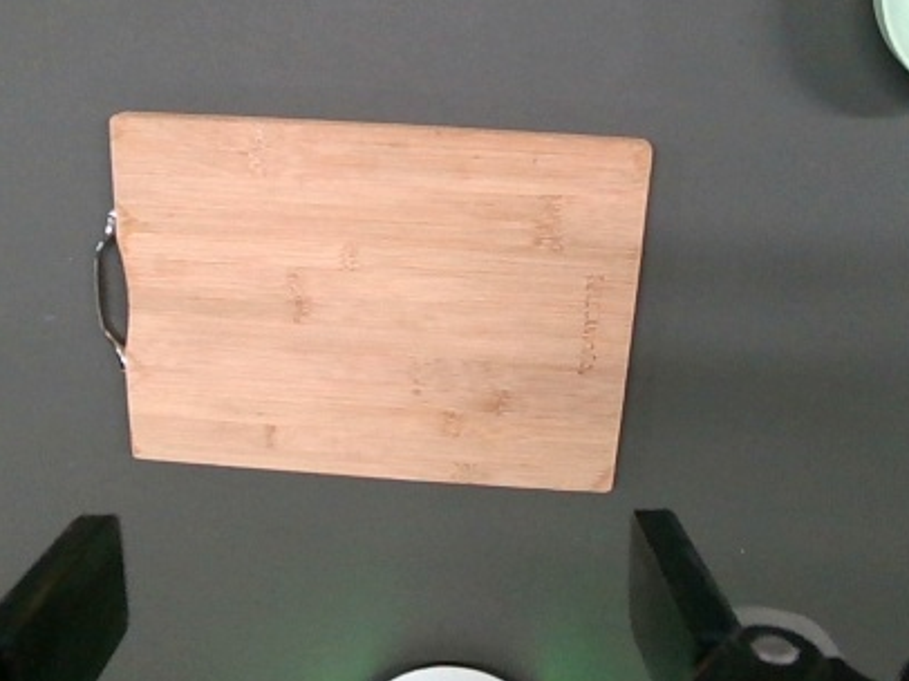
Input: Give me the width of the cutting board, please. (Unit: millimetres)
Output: 329 millimeters
